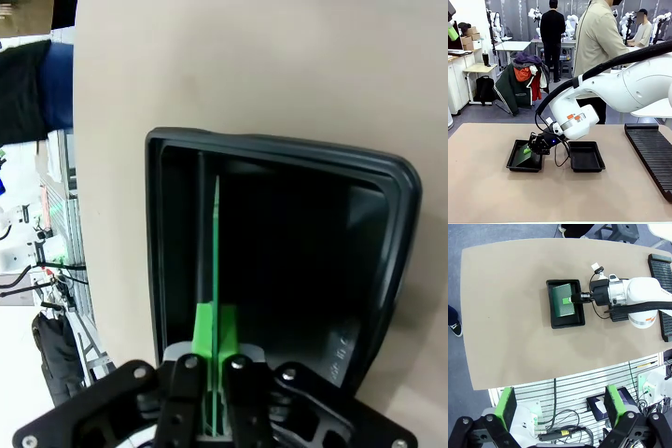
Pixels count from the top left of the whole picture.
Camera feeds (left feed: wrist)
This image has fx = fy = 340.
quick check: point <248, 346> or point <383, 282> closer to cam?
point <383, 282>
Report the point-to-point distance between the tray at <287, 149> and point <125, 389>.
3.6 in
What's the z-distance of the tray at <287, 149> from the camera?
4.1 in
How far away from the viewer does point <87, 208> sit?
17.8 in
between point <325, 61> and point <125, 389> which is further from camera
point <325, 61>
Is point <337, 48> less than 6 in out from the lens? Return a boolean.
true
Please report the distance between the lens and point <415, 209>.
3.2 in
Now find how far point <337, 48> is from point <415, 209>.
2.8 in
